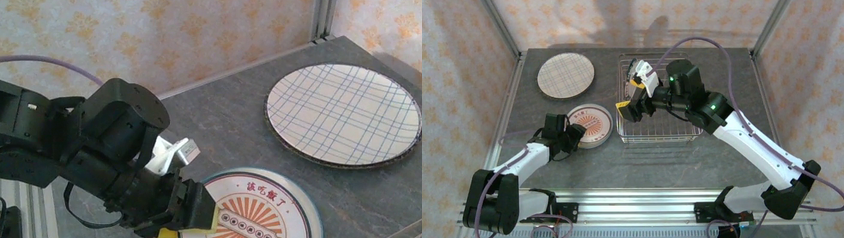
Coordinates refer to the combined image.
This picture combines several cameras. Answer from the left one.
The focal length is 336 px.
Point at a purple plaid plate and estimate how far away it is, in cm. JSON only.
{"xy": [343, 113], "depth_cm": 59.1}
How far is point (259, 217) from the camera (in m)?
0.48
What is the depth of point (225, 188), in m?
0.50
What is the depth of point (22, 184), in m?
0.57
